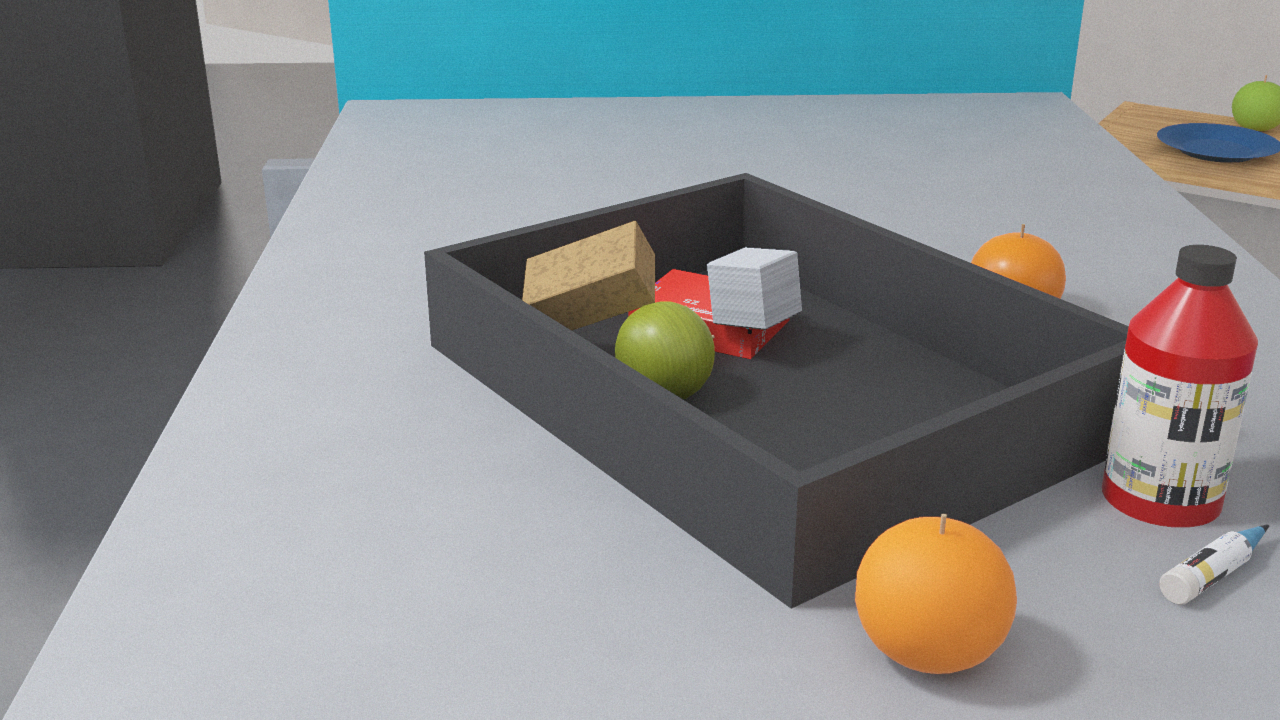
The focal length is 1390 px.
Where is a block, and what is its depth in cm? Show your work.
Location: (754, 288)
Edge pixels: (710, 292), (799, 285)
Size in pixels = √((799 - 710)² + (292 - 285)²) = 89 px
Physical size ≈ 6.3 cm
Depth = focal length × physical size / size in pixels = 1390 × 6.3 / 89 = 98.4 cm
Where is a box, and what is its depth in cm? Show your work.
Location: (593, 277)
Edge pixels: (527, 303), (654, 258)
Size in pixels = √((654 - 527)² + (303 - 258)²) = 135 px
Physical size ≈ 9.2 cm
Depth = focal length × physical size / size in pixels = 1390 × 9.2 / 135 = 94.7 cm
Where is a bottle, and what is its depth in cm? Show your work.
Location: (1181, 396)
Edge pixels: (1155, 524), (1211, 246)
Size in pixels = √((1211 - 1155)² + (524 - 246)²) = 284 px
Physical size ≈ 16.4 cm
Depth = focal length × physical size / size in pixels = 1390 × 16.4 / 284 = 80.3 cm
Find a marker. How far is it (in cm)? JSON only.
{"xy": [1210, 565], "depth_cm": 74.2}
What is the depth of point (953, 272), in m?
0.973
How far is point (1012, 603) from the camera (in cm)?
66.5
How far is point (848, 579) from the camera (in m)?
0.756
